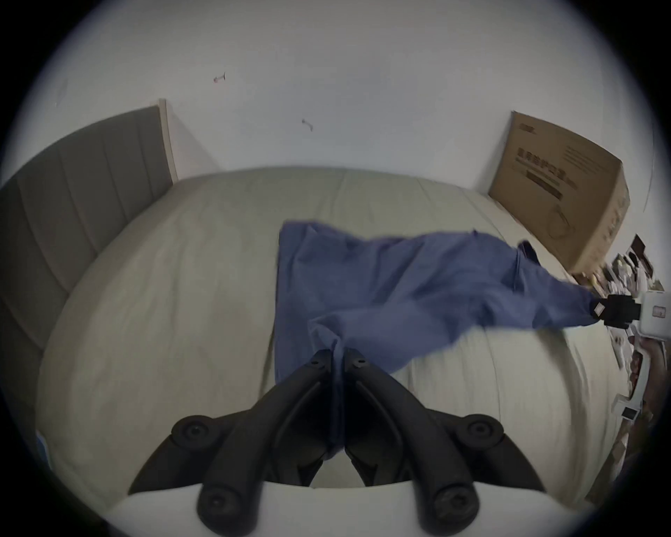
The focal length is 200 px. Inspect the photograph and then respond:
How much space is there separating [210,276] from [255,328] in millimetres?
114

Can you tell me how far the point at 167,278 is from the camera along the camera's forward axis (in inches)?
9.07

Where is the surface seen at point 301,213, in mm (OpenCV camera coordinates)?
(-69, -113, 385)

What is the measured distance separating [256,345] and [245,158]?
73.7cm

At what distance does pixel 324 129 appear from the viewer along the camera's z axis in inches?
23.85

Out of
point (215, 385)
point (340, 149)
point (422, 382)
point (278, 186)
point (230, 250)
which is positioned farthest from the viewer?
point (340, 149)

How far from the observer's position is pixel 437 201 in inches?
20.79

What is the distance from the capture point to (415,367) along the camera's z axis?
178 millimetres

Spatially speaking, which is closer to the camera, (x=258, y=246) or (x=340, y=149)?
(x=258, y=246)

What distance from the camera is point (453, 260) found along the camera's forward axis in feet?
0.927

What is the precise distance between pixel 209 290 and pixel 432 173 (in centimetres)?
90.4

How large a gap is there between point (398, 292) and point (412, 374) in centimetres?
9.4

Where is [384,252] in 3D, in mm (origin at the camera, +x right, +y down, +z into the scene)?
(69, -23, 274)

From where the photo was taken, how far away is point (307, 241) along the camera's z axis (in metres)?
0.286

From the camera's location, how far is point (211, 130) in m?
0.537

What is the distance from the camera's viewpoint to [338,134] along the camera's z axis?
62.2cm

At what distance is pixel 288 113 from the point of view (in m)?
0.549

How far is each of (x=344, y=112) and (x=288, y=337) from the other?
736mm

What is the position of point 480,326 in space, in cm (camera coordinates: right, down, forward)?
(19.5, 7.7, 21.7)

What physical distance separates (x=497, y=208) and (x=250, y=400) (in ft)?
3.146

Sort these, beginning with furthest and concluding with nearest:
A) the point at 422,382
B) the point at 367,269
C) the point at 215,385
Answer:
the point at 367,269, the point at 422,382, the point at 215,385

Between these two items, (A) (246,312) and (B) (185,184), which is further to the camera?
(B) (185,184)

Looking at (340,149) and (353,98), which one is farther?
(340,149)
